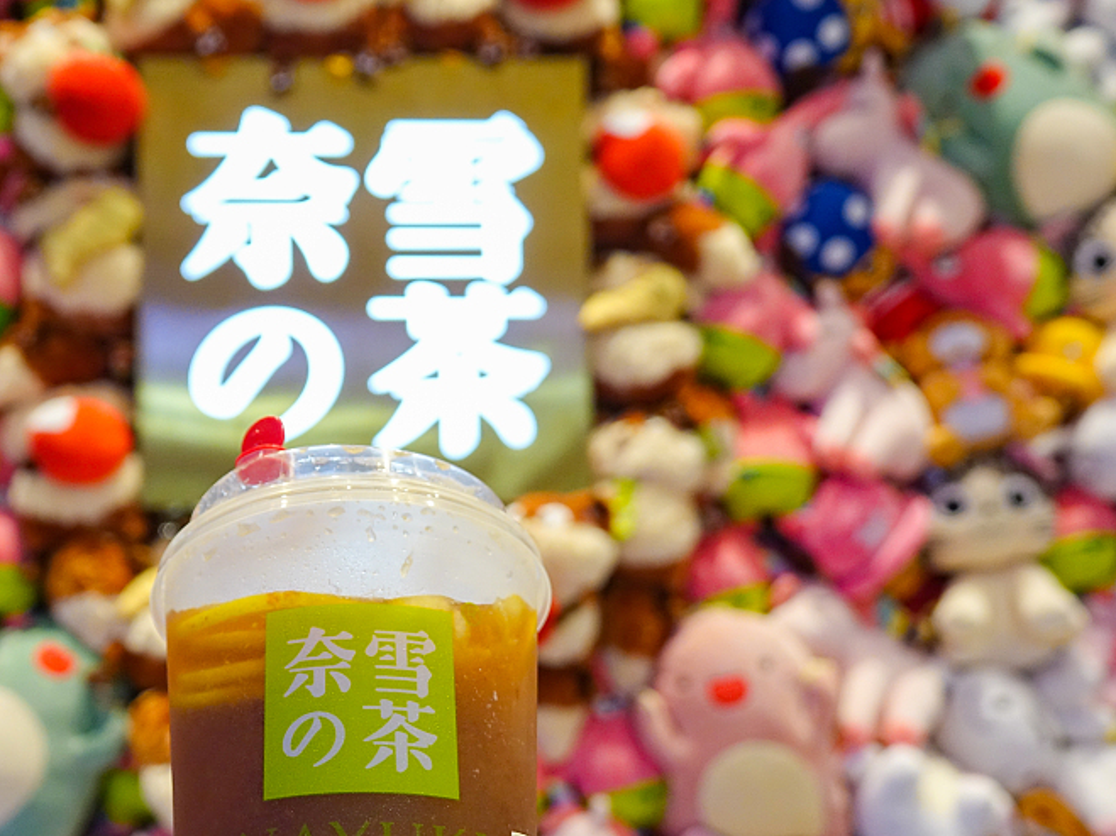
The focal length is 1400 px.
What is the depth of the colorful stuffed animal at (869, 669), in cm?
144.0
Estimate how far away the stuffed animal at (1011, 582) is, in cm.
136.0
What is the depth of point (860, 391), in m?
1.32
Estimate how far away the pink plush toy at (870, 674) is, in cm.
144.0
